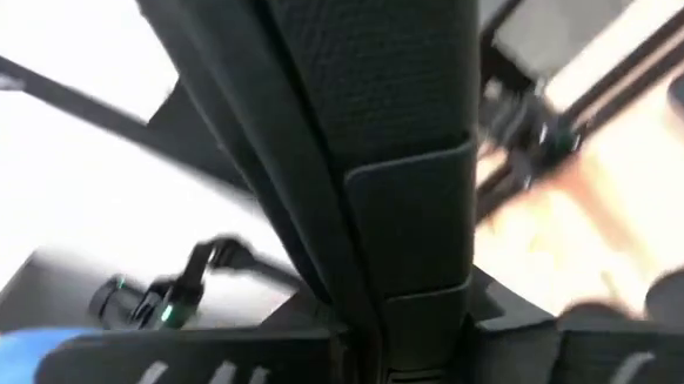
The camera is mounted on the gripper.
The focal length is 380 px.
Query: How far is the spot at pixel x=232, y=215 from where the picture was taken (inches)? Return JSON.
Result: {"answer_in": 130.1}
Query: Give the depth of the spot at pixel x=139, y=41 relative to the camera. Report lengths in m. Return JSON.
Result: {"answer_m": 3.248}
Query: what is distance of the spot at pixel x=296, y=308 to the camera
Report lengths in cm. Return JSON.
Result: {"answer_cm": 6.5}
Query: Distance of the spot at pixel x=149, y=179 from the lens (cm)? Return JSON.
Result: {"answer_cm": 309.4}
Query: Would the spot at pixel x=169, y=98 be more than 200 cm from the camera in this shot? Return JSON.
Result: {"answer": true}
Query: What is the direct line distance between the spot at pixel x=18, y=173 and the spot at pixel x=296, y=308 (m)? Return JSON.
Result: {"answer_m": 3.525}
